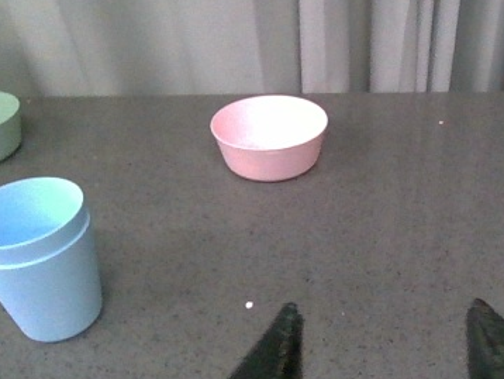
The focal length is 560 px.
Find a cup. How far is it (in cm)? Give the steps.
Location: (44, 295)
Opposite edges: (9, 183), (61, 340)
Apparent size = sqrt((61 - 9)^2 + (340 - 183)^2) = 165 px
Real size ≈ 11.4 cm
Depth = focal length * real size / apparent size = 560 * 11.4 / 165 = 38.7 cm
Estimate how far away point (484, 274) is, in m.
0.451
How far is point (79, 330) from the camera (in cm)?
39.4
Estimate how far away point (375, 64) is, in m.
0.738
